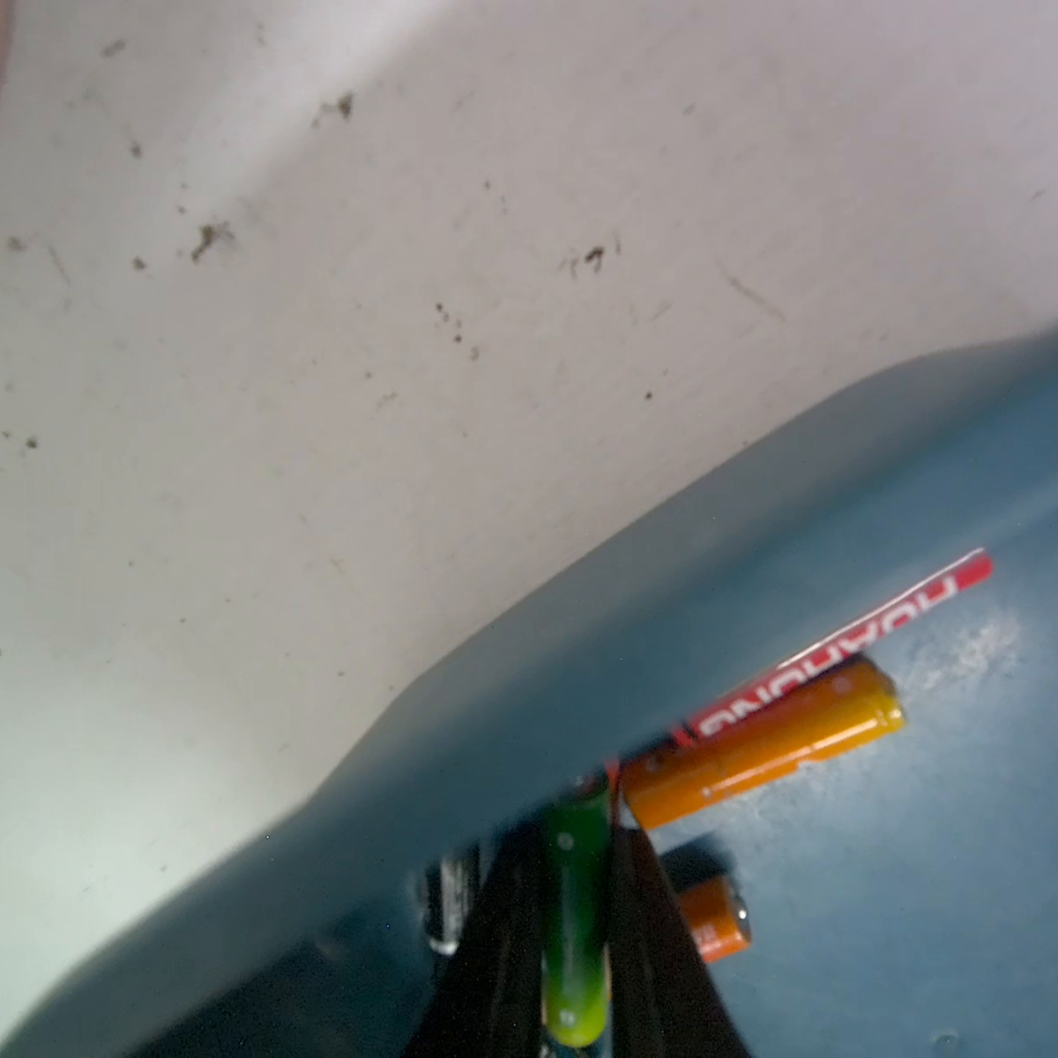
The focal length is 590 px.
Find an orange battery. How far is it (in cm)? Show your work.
Location: (839, 711)
Edges: (627, 803), (893, 686)
Size in pixels = √((893 - 627)² + (803 - 686)²) = 291 px
Actual size ≈ 4.2 cm
Depth = focal length · actual size / size in pixels = 590 · 4.2 / 291 = 8.5 cm
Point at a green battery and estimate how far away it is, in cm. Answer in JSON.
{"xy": [581, 817], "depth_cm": 8.4}
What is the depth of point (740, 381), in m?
0.09
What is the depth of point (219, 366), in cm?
9.3
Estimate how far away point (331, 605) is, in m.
0.10
